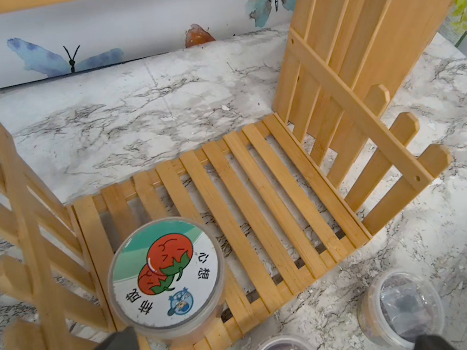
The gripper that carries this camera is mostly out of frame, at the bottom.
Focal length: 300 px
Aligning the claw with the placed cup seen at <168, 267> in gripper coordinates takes 79 millimeters left and 67 millimeters down.
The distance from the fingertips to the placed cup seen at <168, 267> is 150 millimeters.
